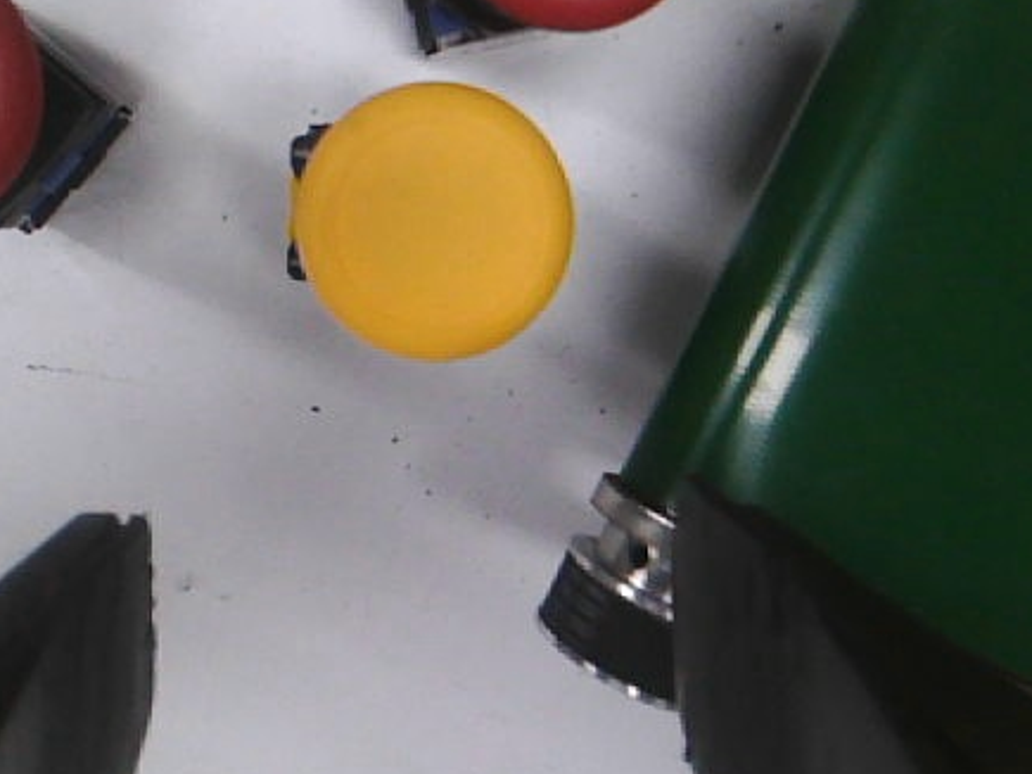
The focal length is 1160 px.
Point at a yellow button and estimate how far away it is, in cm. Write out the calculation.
Position in the image: (435, 212)
Endpoints: (320, 298), (549, 145)
Apparent size = √((549 − 320)² + (298 − 145)²) = 275 px
True size ≈ 3.8 cm
Distance from the camera = focal length × true size / apparent size = 1160 × 3.8 / 275 = 16.0 cm
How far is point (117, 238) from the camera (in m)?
0.227
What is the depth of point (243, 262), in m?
0.229
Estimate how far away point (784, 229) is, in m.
0.171
